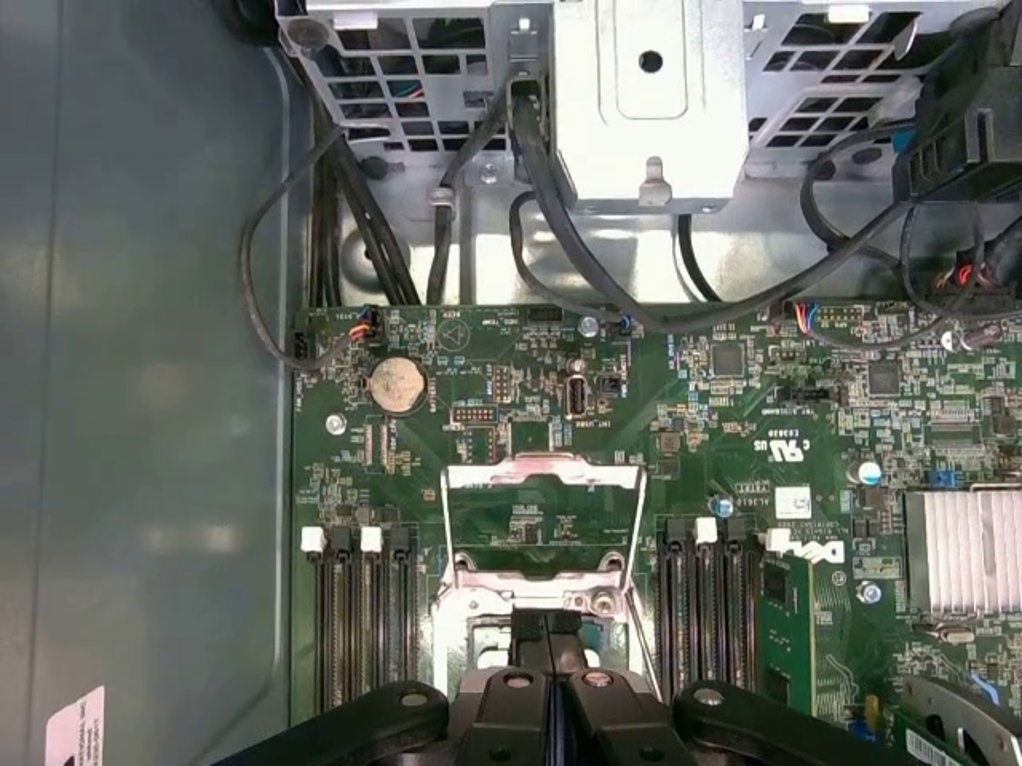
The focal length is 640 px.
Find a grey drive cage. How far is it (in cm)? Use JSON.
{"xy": [649, 98], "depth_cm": 15.9}
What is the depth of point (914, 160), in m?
0.187
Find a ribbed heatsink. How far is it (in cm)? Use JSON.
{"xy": [965, 552], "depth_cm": 21.9}
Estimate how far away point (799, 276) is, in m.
0.226
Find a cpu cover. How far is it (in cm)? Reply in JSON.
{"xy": [543, 473], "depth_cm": 22.0}
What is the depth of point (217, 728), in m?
0.180
